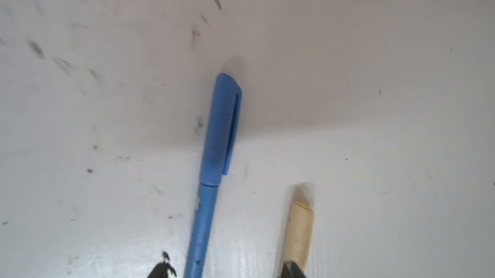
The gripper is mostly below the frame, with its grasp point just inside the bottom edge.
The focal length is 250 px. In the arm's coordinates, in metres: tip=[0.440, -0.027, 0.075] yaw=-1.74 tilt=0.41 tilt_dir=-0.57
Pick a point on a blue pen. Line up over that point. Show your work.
Blue pen: at (210, 190)
Going straight down, the gripper lands at: (208, 221)
Gap right in the image: about 0.001 m
Gap up in the image: about 0.017 m
Image right, in the arm's axes = (cos(yaw), sin(yaw)) = (cos(-1.74), sin(-1.74)) = (-0.168, -0.986)
Image up, in the arm's axes = (-sin(yaw), cos(yaw)) = (0.986, -0.168)
Move = gap right * image right + gap up * image up = 0.001 * (-0.168, -0.986) + 0.017 * (0.986, -0.168) = (0.017, -0.004) m
Target = tip + move = (0.440, -0.027) + (0.017, -0.004) = (0.457, -0.031) m
Length of the move = sqrt(0.017^2 + (-0.004)^2) = 0.017 m
Lined up already (within 0.02 m)? 0.017 < 0.02, so yes
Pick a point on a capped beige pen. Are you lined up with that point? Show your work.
Capped beige pen: at (297, 239)
Going straight down, the gripper lands at: (208, 221)
Gap right in the image: about 0.056 m
Gap up in the image: about -0.016 m
Image right, in the arm's axes = (cos(yaw), sin(yaw)) = (cos(-1.74), sin(-1.74)) = (-0.168, -0.986)
Image up, in the arm's axes = (-sin(yaw), cos(yaw)) = (0.986, -0.168)
Move = gap right * image right + gap up * image up = 0.056 * (-0.168, -0.986) + (-0.016) * (0.986, -0.168) = (-0.025, -0.053) m
Target = tip + move = (0.440, -0.027) + (-0.025, -0.053) = (0.415, -0.080) m
Length of the move = sqrt((-0.025)^2 + (-0.053)^2) = 0.059 m
Lined up (within 0.02 m)? 0.059 >= 0.02, so no
